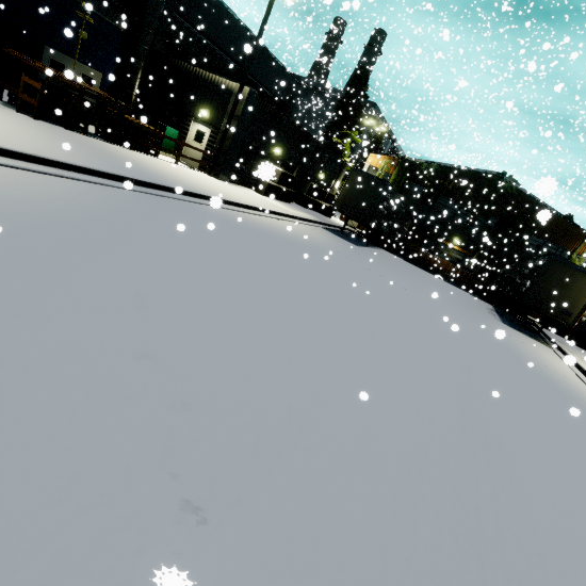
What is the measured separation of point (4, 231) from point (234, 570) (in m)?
5.03

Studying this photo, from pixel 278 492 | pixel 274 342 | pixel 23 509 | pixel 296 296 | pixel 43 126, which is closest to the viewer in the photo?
pixel 23 509

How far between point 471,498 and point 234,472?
2.75 meters

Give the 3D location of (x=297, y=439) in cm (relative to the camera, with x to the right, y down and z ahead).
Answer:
(5, 147, 345)

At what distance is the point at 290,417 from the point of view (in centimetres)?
371

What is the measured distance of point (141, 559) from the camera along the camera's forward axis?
2006 mm

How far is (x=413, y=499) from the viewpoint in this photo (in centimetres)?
337

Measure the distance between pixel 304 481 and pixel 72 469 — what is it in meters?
1.77

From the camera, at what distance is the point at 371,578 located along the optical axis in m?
2.46

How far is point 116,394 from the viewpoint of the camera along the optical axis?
3.00 meters

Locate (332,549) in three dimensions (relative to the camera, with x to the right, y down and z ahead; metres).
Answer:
(0.30, 1.90, 2.54)

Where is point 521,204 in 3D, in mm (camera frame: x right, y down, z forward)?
(20588, -8015, 29955)

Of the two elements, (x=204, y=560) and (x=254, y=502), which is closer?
(x=204, y=560)

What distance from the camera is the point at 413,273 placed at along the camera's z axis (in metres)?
21.6

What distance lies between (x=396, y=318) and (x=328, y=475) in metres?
6.93

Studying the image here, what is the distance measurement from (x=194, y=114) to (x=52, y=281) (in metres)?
18.7

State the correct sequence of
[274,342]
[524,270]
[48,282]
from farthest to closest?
[524,270]
[274,342]
[48,282]

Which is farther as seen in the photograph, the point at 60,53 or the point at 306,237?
the point at 60,53

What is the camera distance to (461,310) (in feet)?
52.6

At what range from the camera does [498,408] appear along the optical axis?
6.55 meters

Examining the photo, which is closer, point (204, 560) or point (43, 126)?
point (204, 560)

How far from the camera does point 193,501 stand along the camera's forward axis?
96.0 inches

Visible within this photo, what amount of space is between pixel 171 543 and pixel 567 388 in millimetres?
12956
